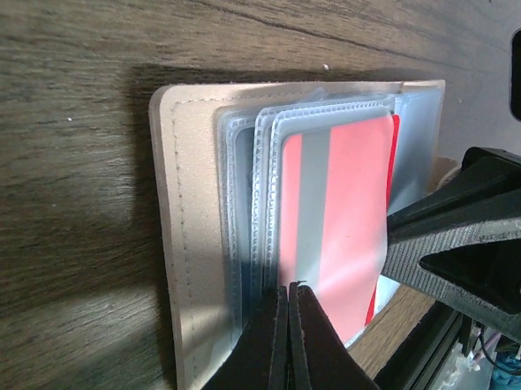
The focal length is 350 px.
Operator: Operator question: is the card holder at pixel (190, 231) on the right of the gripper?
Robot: No.
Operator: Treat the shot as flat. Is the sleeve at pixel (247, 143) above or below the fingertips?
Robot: Above.
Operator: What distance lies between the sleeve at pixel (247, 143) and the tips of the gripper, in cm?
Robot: 4.7 centimeters.
